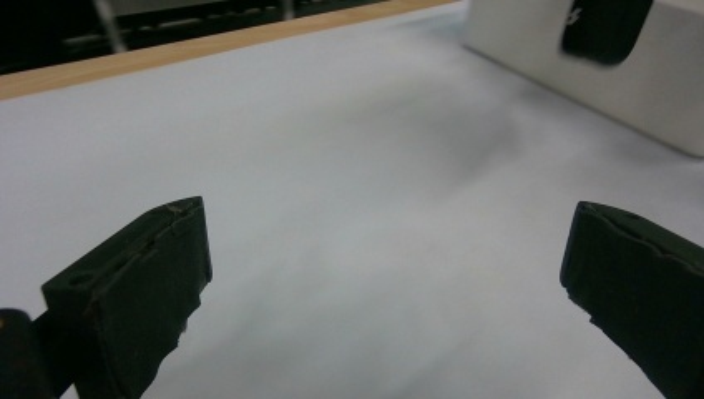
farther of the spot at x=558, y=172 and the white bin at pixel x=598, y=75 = white bin at pixel x=598, y=75
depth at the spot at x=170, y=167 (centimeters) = 24
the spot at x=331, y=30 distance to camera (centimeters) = 43
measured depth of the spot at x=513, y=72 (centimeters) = 38
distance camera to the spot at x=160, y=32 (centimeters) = 181
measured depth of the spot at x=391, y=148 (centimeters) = 27
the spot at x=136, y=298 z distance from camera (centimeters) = 6
